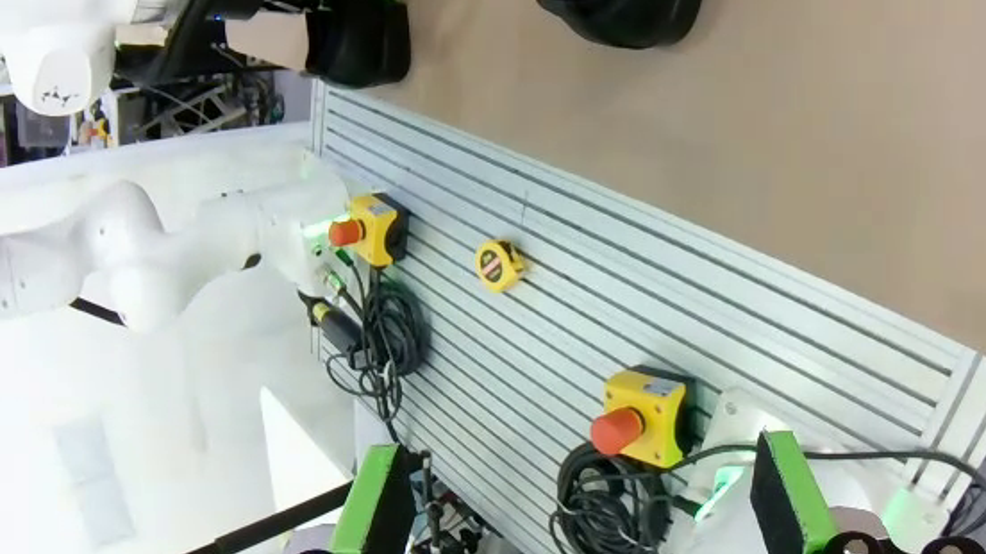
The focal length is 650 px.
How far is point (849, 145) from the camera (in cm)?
34.5
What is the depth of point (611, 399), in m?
0.621
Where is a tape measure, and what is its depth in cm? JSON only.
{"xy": [497, 258], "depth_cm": 75.8}
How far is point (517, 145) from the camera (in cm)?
52.4
